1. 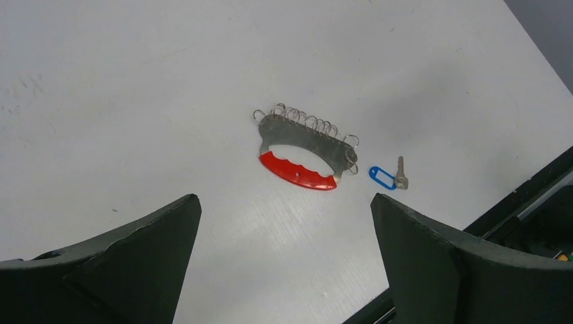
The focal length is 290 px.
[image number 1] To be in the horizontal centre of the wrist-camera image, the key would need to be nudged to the left.
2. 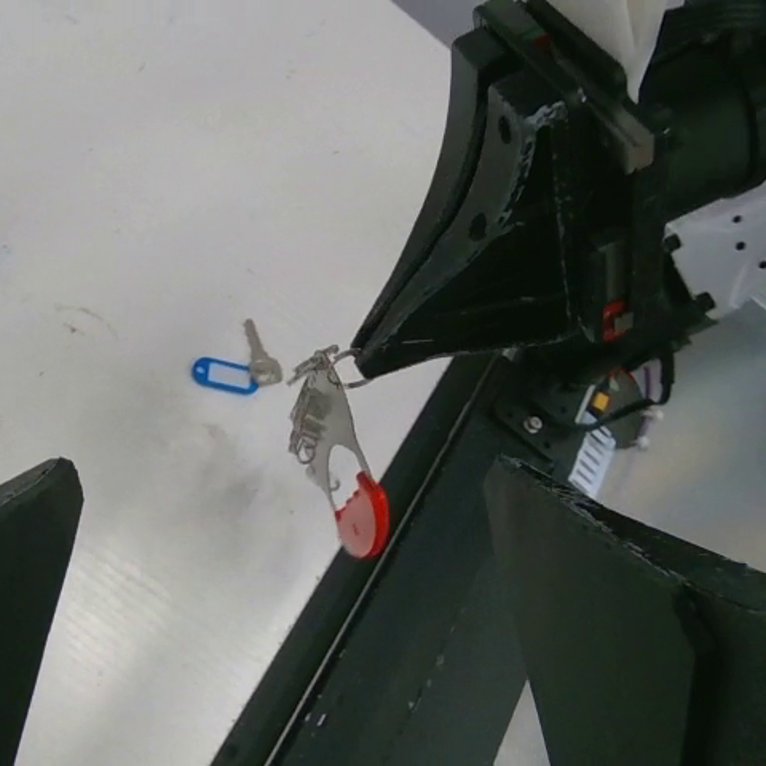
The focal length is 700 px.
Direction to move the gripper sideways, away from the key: right.
